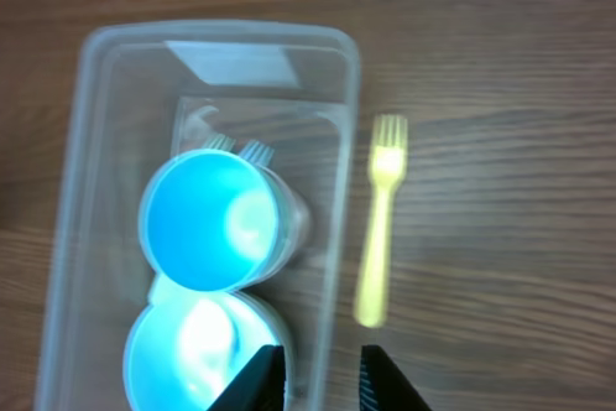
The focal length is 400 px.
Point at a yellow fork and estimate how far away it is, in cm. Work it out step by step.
Pixel: (390, 125)
Opposite edges: (371, 327), (392, 115)
Size in pixels = √((392 - 371)² + (327 - 115)²) = 213 px
True size ≈ 16.5 cm
Depth = focal length × true size / size in pixels = 400 × 16.5 / 213 = 31.0 cm
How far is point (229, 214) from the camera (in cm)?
27.0
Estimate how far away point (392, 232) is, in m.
0.309
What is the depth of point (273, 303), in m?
0.329
